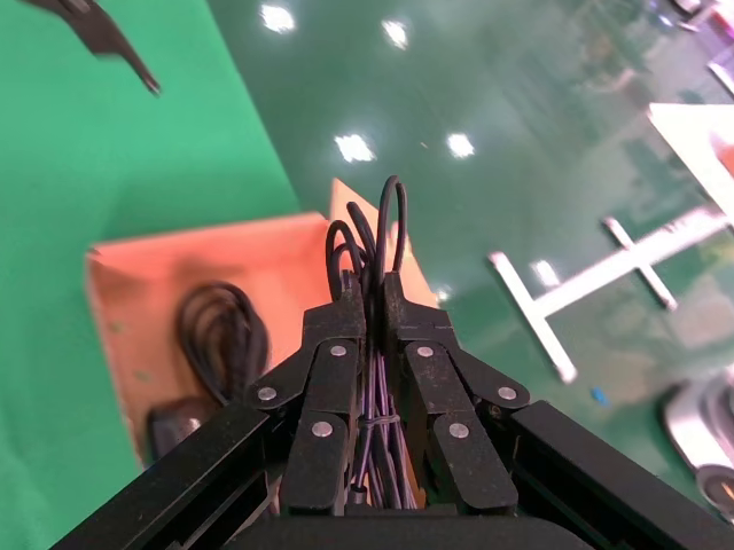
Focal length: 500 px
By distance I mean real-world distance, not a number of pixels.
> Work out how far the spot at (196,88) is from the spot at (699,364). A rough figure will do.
about 2581 mm
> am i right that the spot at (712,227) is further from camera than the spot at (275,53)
no
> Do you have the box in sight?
yes
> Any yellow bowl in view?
no
